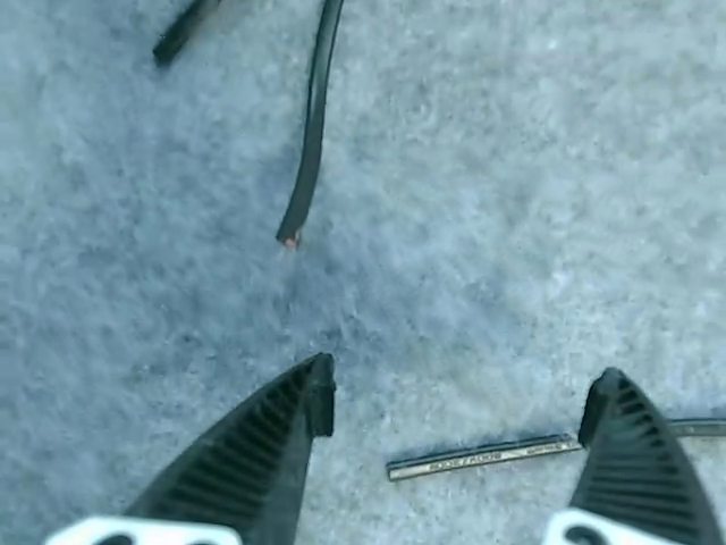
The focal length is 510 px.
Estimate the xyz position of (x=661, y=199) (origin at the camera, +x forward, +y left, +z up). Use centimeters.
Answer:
(15.8, -8.8, 2.3)

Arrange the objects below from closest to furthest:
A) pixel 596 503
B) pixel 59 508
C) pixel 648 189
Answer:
1. pixel 596 503
2. pixel 59 508
3. pixel 648 189

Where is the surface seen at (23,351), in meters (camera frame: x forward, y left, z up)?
(0.141, 0.097, -0.022)

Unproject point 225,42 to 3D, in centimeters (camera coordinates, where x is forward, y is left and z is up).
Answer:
(15.3, 4.5, 6.9)

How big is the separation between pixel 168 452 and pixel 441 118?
0.12 metres

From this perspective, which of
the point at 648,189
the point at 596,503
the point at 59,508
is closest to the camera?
the point at 596,503

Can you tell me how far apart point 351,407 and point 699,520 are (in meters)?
0.09

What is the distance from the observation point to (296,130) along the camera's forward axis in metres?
0.15

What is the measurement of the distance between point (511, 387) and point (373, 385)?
40 mm

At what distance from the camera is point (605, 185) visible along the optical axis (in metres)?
0.16

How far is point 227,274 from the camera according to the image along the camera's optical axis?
0.15 meters

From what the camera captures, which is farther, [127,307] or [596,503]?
[127,307]

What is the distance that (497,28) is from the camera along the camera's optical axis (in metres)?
0.16

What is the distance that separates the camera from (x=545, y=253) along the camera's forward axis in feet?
0.50

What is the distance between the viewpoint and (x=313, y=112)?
0.15 metres

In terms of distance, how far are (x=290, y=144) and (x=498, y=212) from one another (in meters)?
0.07

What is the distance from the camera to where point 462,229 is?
5.98 inches

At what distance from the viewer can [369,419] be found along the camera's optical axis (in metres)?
0.14

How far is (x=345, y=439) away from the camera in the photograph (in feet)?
0.47

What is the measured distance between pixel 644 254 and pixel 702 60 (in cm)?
6.7

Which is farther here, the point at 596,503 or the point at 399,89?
the point at 399,89

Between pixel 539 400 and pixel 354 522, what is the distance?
0.06m

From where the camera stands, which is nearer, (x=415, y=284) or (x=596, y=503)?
(x=596, y=503)
